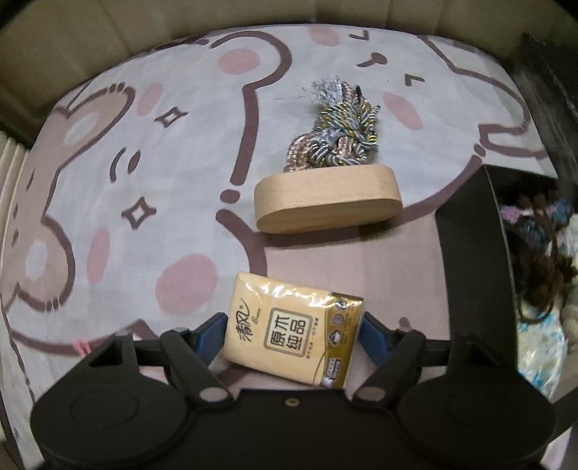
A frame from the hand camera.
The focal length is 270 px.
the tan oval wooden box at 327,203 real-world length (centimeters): 8.7
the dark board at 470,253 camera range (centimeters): 13.9
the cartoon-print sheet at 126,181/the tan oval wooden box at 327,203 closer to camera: tan oval wooden box
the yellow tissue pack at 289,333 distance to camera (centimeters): 12.2
